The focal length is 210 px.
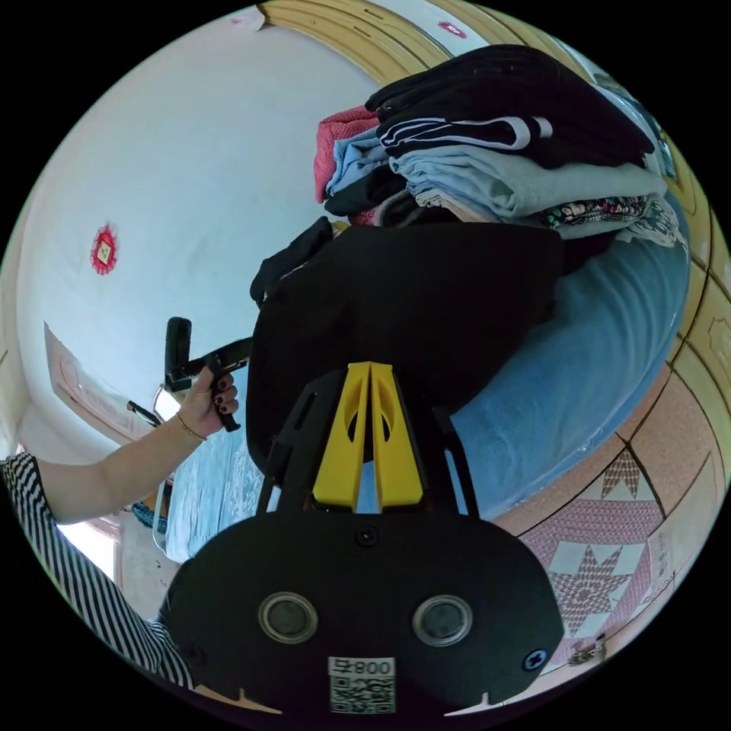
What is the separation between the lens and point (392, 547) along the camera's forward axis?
42mm

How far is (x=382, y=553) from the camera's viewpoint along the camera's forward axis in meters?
0.04

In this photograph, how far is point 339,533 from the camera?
0.04 meters

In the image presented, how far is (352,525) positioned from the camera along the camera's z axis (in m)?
0.05

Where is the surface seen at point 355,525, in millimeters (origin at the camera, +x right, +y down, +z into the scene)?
(-4, 40, 47)

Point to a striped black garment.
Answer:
(521, 135)

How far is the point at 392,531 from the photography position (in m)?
0.05

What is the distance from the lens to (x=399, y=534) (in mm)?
45

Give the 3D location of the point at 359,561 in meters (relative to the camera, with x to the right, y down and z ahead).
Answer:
(-0.002, 0.045, 0.039)

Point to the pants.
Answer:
(411, 304)

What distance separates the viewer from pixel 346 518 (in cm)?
4.9

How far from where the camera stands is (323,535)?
44 mm
